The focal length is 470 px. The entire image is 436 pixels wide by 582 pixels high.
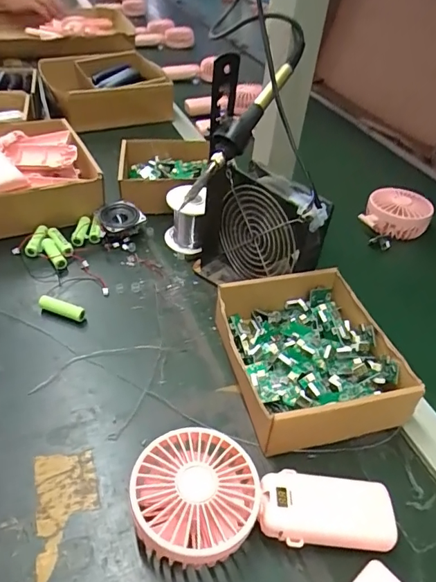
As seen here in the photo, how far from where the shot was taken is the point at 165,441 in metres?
0.346

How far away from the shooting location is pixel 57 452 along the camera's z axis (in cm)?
37.5

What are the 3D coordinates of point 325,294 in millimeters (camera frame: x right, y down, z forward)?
(115, 3, 496)

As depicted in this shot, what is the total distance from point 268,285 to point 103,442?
217 millimetres

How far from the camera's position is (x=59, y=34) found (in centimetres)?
114.8

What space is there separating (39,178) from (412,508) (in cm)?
54.8

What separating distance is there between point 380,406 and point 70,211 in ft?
1.405

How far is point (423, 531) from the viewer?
13.71 inches

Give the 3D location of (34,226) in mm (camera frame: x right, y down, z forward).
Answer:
(-229, -80, 580)

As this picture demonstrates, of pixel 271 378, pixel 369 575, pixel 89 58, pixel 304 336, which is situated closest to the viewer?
pixel 369 575

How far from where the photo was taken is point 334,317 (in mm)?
477

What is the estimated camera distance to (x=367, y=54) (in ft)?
3.605

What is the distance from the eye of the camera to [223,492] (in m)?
0.319

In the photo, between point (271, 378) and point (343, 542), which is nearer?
point (343, 542)

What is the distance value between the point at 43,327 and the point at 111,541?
0.232 meters

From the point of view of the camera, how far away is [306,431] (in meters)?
0.377

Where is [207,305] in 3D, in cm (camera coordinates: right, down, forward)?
(-1.1, 1.6, 51.4)

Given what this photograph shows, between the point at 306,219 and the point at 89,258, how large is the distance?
27.0 centimetres

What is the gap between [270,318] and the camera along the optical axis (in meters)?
0.478

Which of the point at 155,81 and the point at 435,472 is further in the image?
the point at 155,81

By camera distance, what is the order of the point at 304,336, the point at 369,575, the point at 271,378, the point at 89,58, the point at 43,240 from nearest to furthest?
the point at 369,575
the point at 271,378
the point at 304,336
the point at 43,240
the point at 89,58

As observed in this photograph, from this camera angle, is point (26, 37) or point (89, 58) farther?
point (26, 37)

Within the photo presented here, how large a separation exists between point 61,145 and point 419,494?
1.941ft
